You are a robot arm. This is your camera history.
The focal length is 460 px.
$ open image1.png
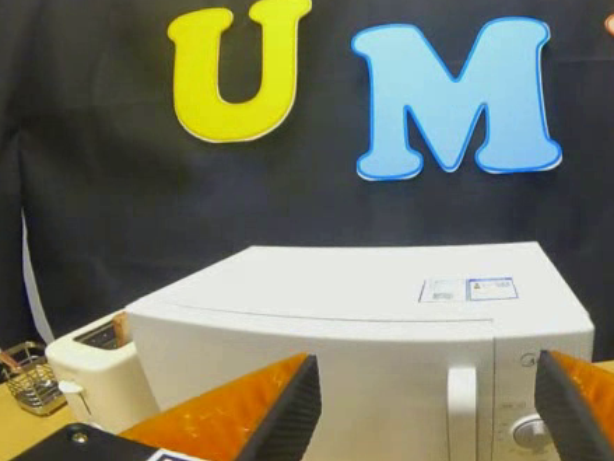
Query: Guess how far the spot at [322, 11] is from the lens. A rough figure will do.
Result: 77 cm
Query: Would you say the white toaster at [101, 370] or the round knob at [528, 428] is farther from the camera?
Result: The white toaster
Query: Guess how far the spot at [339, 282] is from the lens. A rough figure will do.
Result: 44 cm
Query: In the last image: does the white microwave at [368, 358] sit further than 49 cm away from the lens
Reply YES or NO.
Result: NO
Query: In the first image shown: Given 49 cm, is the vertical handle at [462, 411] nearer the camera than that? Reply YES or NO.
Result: YES
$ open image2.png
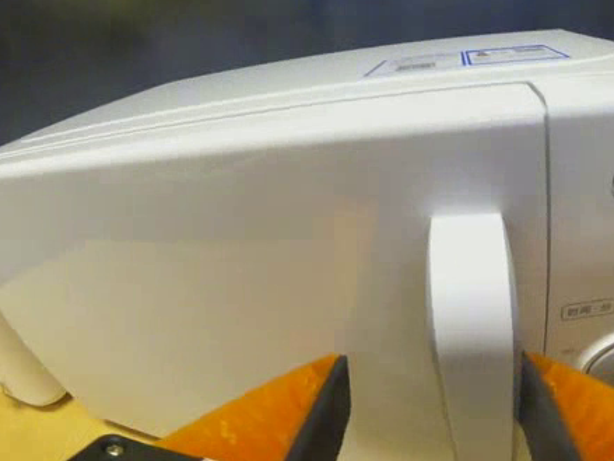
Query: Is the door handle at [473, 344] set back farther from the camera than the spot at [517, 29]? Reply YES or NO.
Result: NO
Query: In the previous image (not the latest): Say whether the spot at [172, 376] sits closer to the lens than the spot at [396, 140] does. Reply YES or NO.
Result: YES
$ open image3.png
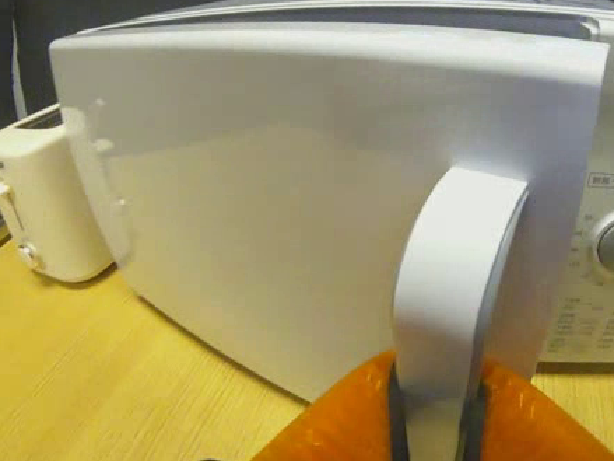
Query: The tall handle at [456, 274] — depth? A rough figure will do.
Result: 9 cm
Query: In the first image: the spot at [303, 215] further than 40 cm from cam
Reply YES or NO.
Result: YES
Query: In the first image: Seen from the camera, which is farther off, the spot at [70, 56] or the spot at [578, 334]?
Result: The spot at [70, 56]
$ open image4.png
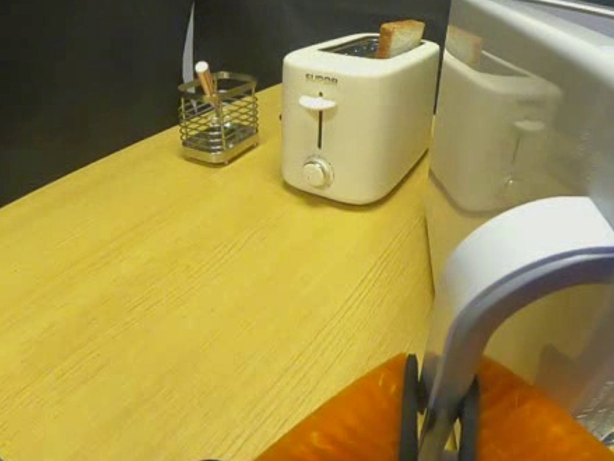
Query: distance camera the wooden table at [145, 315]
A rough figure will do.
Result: 35 cm
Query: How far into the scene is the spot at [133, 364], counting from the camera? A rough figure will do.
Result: 31 cm
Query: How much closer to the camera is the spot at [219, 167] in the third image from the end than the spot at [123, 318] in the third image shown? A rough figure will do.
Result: 25 cm
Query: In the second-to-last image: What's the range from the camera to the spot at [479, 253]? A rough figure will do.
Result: 9 cm
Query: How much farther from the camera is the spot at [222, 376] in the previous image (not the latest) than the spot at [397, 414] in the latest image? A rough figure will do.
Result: 20 cm
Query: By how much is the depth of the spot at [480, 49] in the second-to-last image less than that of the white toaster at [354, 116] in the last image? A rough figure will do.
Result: 32 cm
